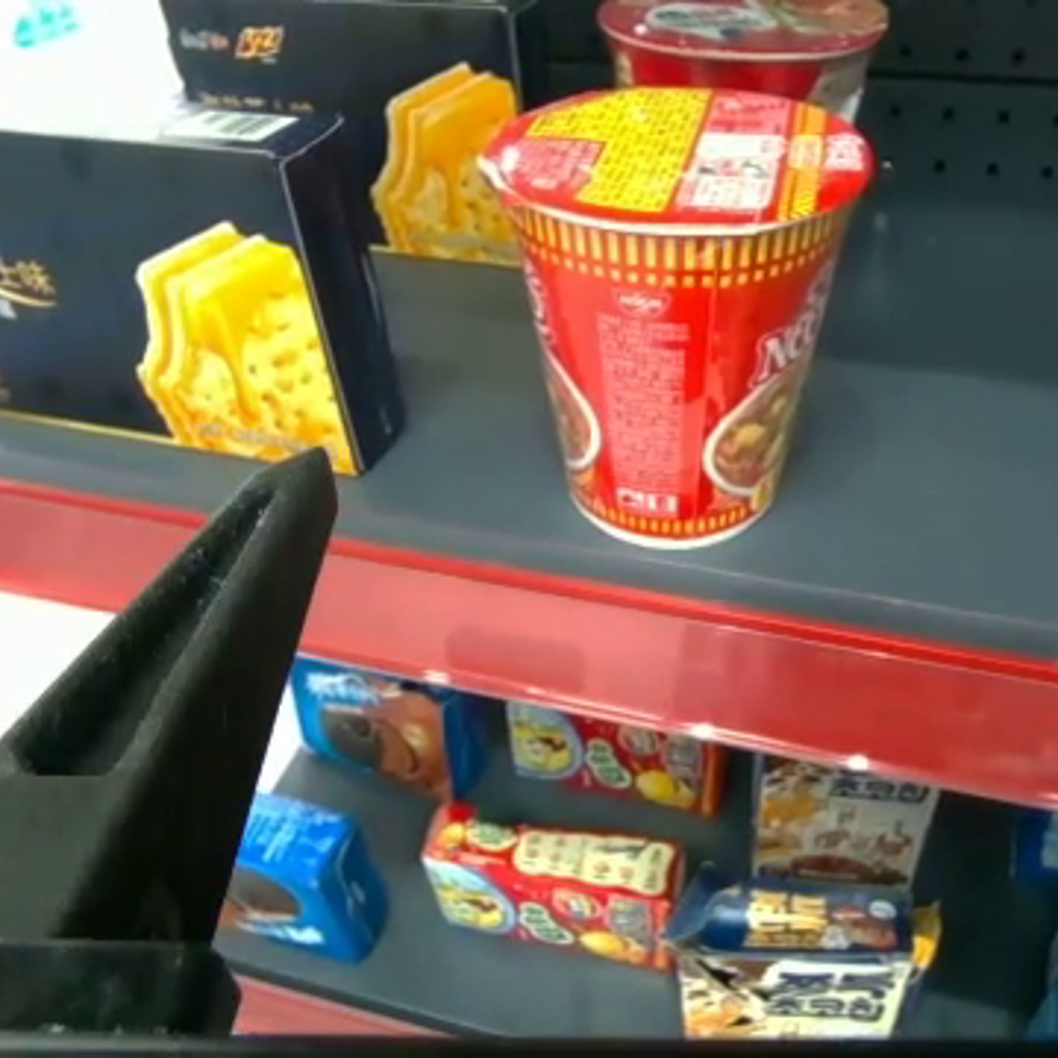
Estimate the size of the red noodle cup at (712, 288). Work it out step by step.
True size ~ 11.8 cm
Opposite edges: (658, 88), (769, 494)
Size in pixels = sqrt((769 - 658)**2 + (494 - 88)**2) = 421 px
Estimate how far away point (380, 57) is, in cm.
37.3
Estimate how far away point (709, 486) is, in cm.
26.4
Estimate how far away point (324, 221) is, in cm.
26.4
